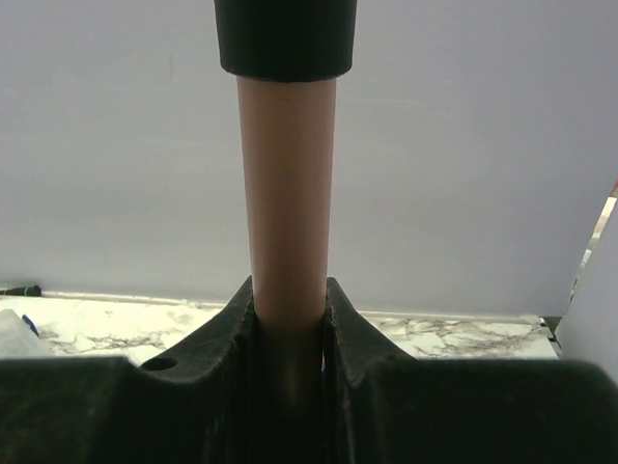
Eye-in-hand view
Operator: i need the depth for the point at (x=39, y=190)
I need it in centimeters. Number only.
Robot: 53.8
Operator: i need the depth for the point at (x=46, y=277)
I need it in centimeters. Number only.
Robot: 61.4
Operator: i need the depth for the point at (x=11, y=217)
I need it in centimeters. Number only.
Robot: 56.2
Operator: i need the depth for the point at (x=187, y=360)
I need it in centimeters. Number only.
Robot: 7.7
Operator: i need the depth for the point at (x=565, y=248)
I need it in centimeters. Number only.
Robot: 54.7
